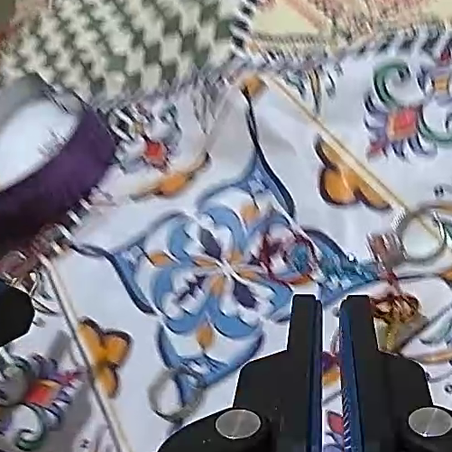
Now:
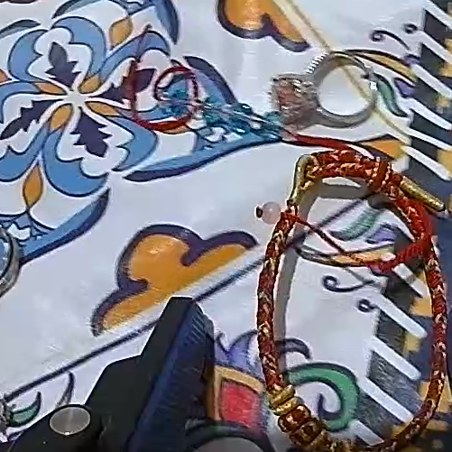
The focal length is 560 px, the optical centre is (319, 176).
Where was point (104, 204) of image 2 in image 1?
[260, 342]
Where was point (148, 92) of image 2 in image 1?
[279, 257]
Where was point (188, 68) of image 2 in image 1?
[305, 236]
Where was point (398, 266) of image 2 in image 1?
out of view
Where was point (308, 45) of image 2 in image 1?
[390, 207]
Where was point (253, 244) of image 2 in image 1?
hidden
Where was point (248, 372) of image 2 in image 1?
hidden
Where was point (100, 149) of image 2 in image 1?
[251, 303]
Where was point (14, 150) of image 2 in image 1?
[187, 311]
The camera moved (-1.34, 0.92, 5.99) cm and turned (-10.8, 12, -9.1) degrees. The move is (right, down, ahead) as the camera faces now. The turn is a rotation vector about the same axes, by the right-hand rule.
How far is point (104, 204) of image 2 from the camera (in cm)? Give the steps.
Match in image 1: (260, 342)
Lens distortion: too large to triangulate
Depth by eye ≈ 13.5 cm
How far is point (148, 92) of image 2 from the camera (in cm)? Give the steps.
Match in image 1: (279, 257)
Lens distortion: too large to triangulate
Depth by eye ≈ 15.5 cm
